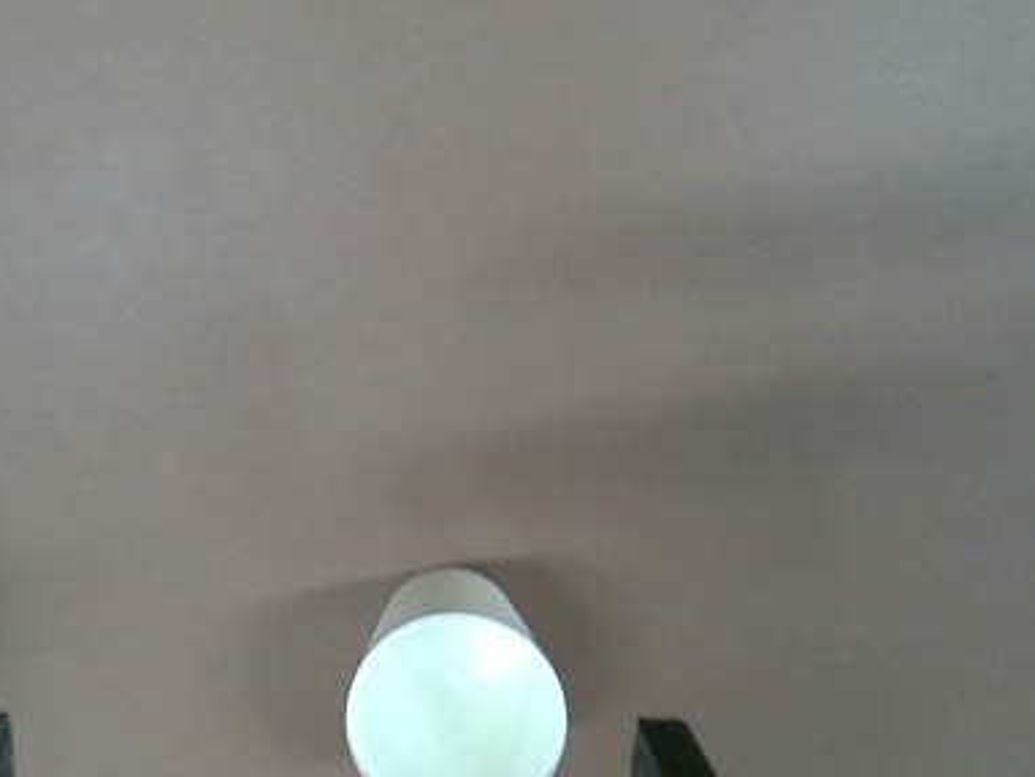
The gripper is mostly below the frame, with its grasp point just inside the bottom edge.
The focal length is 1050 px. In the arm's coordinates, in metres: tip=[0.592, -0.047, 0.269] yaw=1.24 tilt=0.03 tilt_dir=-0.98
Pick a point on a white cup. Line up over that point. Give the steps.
White cup: pixel (453, 718)
Spot straight below the gripper: (376, 453)
Gap right in the picture ≈ 0.029 m
Gap up in the picture ≈ -0.077 m
Picture right, in the arm's axes = (cos(yaw), sin(yaw)) = (cos(1.24), sin(1.24)) = (0.325, 0.946)
Picture up, in the arm's axes = (-sin(yaw), cos(yaw)) = (-0.946, 0.325)
Move = gap right * picture right + gap up * picture up = 0.029 * (0.325, 0.946) + (-0.077) * (-0.946, 0.325) = (0.082, 0.002) m
Target = tip + move = (0.592, -0.047) + (0.082, 0.002) = (0.674, -0.045) m
Distance to move = sqrt(0.082^2 + 0.002^2) = 0.082 m
Lined up before moving (within 0.02 m)? 0.082 >= 0.02, so no
